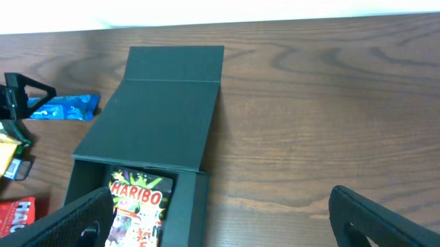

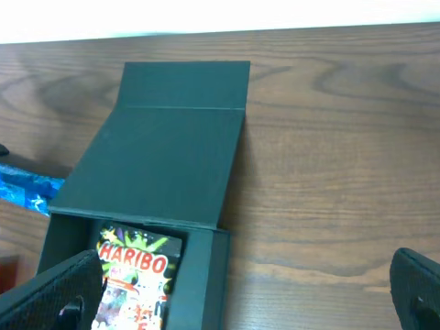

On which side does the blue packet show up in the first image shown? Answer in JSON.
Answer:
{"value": "left"}
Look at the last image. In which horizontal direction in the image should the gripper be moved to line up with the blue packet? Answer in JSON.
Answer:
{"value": "left"}
